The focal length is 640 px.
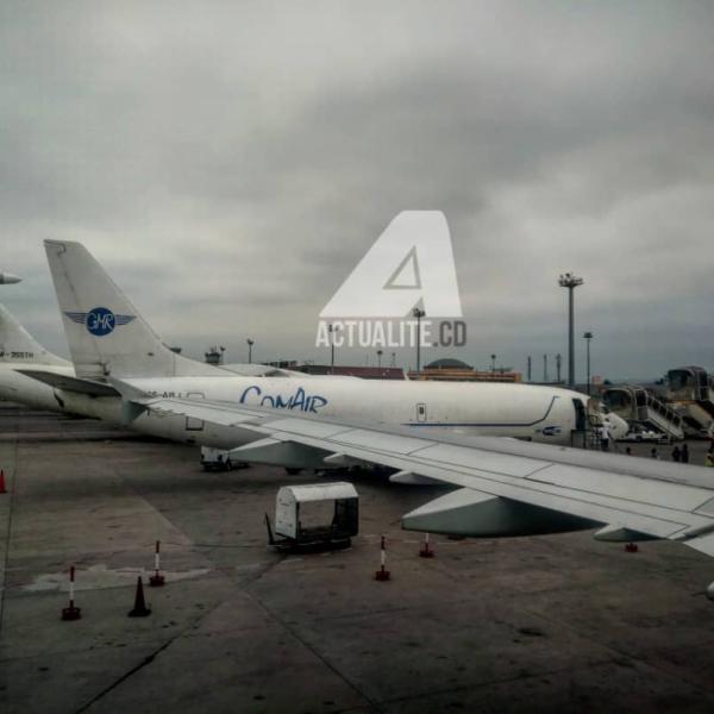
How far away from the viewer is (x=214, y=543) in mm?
15617

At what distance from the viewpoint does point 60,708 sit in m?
7.64

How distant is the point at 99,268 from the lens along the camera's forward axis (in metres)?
27.7

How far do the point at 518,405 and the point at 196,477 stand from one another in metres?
14.0

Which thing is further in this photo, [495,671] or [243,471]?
[243,471]

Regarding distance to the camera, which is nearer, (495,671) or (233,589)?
(495,671)

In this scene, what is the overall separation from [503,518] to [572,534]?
11650 millimetres

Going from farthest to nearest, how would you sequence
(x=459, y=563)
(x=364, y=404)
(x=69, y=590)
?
(x=364, y=404)
(x=459, y=563)
(x=69, y=590)

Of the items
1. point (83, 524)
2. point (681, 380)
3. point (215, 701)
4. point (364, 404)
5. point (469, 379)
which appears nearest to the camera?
point (215, 701)

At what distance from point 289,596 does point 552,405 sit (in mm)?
19252

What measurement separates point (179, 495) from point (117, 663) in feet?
44.0

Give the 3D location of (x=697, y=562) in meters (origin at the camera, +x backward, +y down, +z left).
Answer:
(-14.78, 4.75, -7.89)

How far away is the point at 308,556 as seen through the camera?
47.6 feet

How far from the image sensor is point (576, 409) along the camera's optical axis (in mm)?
28453

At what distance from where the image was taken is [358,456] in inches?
380

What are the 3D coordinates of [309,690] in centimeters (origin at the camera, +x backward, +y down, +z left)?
(-814, 426, 60)

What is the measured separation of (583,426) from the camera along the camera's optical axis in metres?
28.6

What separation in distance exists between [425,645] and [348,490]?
6096mm

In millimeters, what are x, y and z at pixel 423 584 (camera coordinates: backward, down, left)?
(-12562, 4484, -1300)

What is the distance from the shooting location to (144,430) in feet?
86.4

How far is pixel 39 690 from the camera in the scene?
8.08 m

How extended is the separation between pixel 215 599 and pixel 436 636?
4134mm
